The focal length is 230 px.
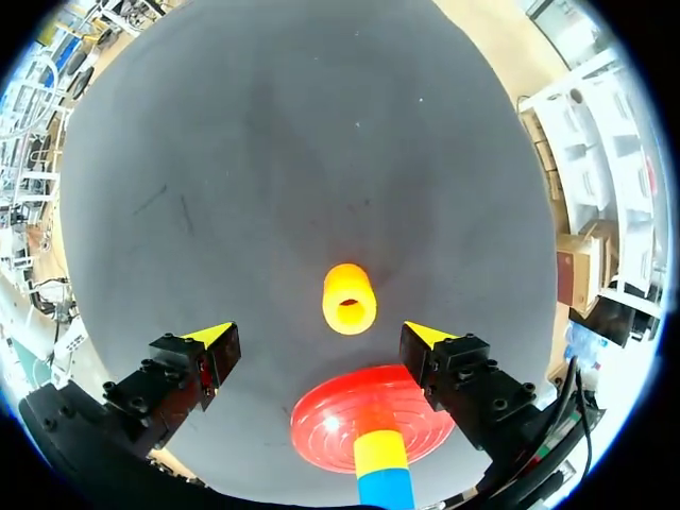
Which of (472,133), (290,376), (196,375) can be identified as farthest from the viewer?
(290,376)

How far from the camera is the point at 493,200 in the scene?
142 mm

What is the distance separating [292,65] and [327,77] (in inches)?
1.36

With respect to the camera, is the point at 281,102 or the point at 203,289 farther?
the point at 203,289

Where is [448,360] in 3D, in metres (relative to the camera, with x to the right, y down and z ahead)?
(0.042, 0.039, 0.063)

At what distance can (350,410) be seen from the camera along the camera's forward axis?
142mm

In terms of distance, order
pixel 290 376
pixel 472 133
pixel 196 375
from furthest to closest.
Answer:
pixel 290 376, pixel 472 133, pixel 196 375

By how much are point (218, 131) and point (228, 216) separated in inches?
2.95

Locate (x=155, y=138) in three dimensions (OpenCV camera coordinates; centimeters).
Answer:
(-17.4, -11.1, 15.7)

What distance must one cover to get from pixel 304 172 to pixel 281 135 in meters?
0.036

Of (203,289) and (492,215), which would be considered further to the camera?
(203,289)

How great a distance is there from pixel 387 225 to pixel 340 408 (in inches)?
5.71

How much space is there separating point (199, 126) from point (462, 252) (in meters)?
0.242

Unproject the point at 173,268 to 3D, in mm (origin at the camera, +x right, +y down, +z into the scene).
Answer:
(-140, 18, 169)

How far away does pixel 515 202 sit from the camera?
0.140 metres

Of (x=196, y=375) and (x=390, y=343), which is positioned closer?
(x=196, y=375)

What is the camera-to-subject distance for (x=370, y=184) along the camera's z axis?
150mm

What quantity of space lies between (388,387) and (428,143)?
0.617ft

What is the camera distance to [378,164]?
14.8 cm

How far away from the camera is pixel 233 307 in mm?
168

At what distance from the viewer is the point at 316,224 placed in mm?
156

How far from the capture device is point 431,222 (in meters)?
0.149

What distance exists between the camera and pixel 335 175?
0.495 feet
